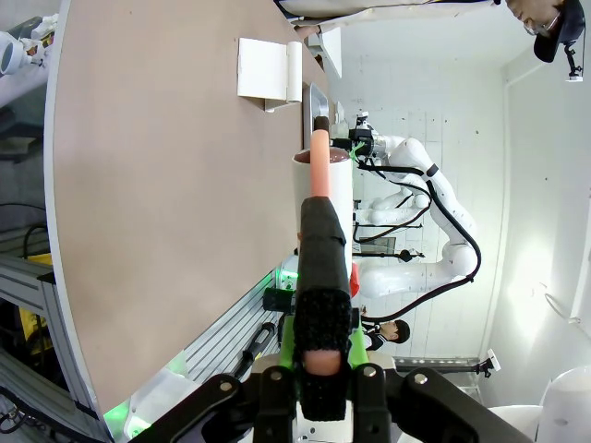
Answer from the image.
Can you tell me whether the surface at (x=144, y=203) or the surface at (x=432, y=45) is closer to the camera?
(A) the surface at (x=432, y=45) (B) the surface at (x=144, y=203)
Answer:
B
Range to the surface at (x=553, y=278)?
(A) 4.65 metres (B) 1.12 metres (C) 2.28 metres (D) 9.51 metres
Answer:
C
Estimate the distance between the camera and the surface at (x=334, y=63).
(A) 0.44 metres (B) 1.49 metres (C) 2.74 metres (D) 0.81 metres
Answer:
B
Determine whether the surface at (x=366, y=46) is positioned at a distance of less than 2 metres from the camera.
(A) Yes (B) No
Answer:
B
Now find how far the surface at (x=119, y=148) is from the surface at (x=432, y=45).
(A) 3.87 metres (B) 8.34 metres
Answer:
A
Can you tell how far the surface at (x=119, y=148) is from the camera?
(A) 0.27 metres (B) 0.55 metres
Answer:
A
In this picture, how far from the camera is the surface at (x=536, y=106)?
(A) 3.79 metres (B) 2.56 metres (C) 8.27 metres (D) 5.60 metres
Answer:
B
